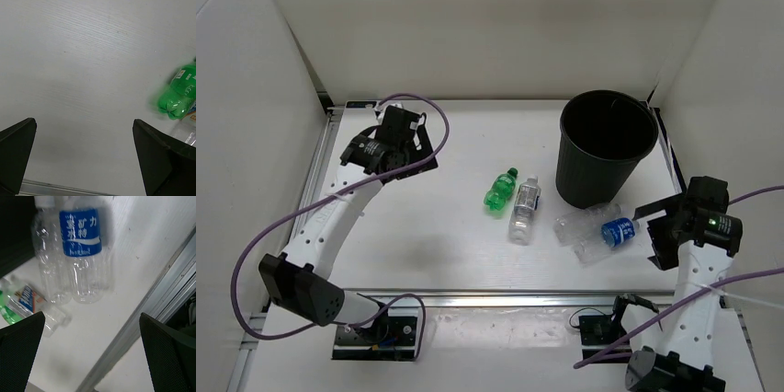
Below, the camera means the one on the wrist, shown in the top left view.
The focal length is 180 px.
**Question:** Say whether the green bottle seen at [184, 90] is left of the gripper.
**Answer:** No.

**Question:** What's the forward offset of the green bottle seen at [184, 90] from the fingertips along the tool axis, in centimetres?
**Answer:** ~15.4 centimetres.

